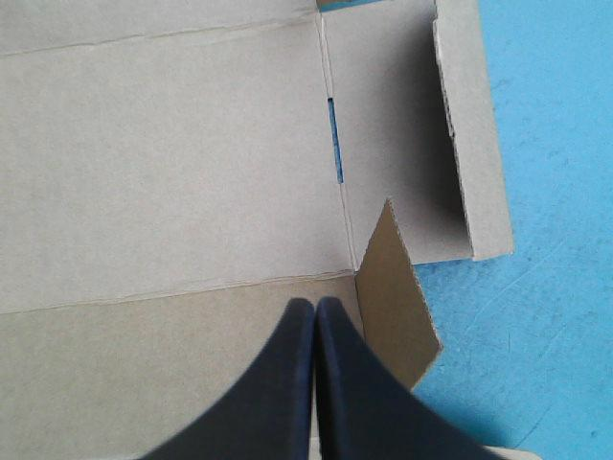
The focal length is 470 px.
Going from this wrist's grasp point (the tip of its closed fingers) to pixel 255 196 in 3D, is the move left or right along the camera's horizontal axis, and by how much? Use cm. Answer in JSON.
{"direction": "left", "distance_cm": 3.6}

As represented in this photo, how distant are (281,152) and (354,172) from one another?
0.173 ft

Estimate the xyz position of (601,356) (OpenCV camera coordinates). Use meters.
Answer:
(0.193, 0.097, 0.312)

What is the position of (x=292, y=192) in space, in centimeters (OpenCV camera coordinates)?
(-0.9, -1.1, 32.6)

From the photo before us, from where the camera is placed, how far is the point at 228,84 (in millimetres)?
335

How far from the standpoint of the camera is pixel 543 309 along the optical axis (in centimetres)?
31.6

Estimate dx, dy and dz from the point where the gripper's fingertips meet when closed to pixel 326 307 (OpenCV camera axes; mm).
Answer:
(3, -9, -11)

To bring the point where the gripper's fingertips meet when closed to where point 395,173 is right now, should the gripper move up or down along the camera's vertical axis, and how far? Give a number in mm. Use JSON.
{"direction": "up", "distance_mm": 55}

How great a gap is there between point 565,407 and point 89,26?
1.365 feet

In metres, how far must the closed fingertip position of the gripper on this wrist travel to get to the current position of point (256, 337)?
0.203

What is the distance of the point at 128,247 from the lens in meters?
0.324

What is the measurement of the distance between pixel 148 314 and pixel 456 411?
8.34 inches

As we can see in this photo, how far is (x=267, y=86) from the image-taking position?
33.4cm

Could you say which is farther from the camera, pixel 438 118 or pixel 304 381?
pixel 438 118

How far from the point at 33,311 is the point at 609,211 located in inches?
15.47

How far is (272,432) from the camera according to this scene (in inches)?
2.57

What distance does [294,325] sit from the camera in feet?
0.332

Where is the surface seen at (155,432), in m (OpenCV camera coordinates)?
(-0.097, 0.145, 0.308)

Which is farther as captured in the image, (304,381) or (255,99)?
(255,99)

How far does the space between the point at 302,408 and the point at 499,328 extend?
0.279 meters

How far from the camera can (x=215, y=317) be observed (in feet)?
1.040

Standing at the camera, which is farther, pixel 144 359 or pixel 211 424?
pixel 144 359

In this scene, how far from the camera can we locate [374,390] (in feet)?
0.255

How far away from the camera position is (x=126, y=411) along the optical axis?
0.310m

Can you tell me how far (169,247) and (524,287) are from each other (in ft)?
0.788
